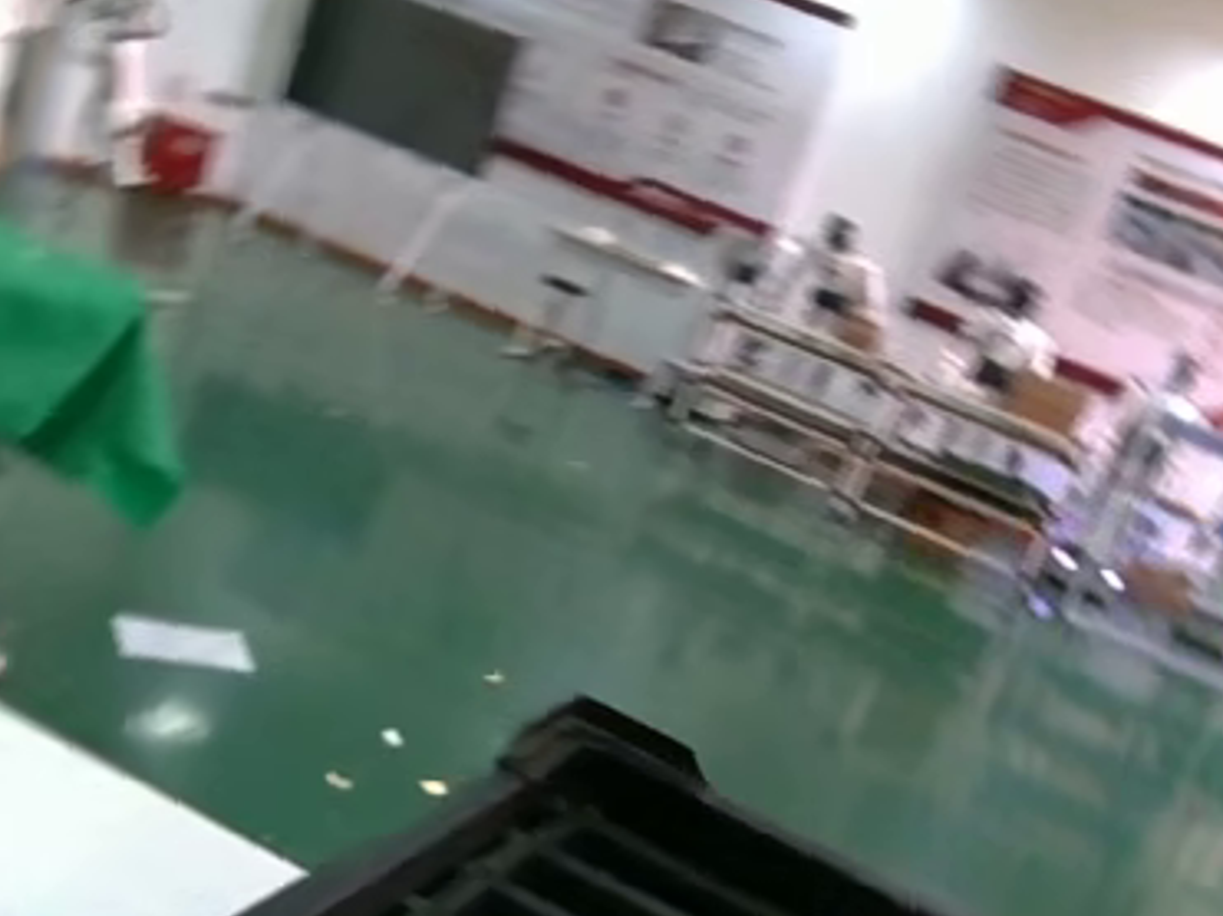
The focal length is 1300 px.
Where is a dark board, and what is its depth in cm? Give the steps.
Position in the image: (400, 70)
Edge pixels: (374, 137), (424, 4)
Size in pixels = √((424 - 374)² + (137 - 4)²) = 142 px
Real size ≈ 72.5 cm
Distance = focal length × real size / size in pixels = 1300 × 72.5 / 142 = 663.7 cm
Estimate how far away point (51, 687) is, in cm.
224.9
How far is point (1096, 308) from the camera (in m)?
6.35
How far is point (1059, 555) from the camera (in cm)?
636.9
